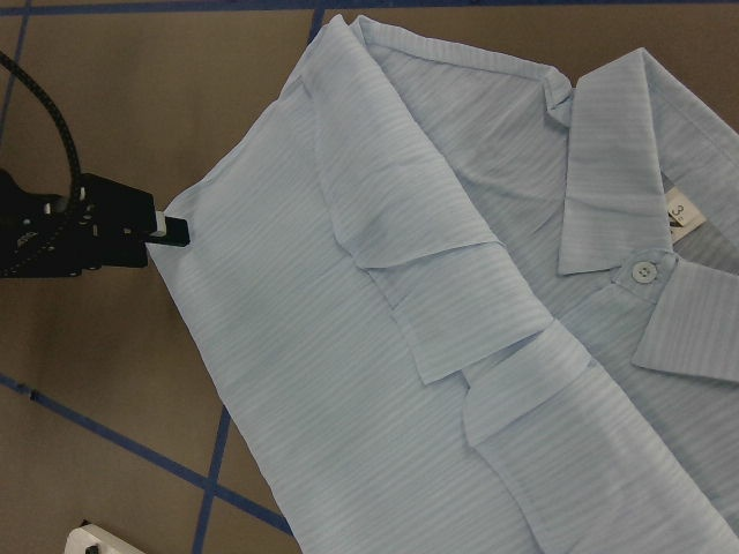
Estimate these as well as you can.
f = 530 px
What's the additional depth of the spot at pixel 113,421 compared with the spot at pixel 719,308? Reply in plain English.
Subtracting the depth of the spot at pixel 719,308 from that of the spot at pixel 113,421 gives 188 mm.

What's the additional depth of the spot at pixel 277,345 compared with the spot at pixel 458,300? Reply in plain English.
Subtracting the depth of the spot at pixel 458,300 from that of the spot at pixel 277,345 gives 66 mm.

What's the additional depth of the spot at pixel 65,70 compared with the spot at pixel 158,312? Reply in plain English.
Subtracting the depth of the spot at pixel 158,312 from that of the spot at pixel 65,70 gives 80 mm.

Work out how far the spot at pixel 277,345 is from the spot at pixel 670,225. Reply in plain English.
Going straight from the spot at pixel 277,345 to the spot at pixel 670,225 covers 269 mm.

In this picture, how far from the camera is the spot at pixel 670,225? Reply in plain English.
The distance from the camera to the spot at pixel 670,225 is 302 mm.

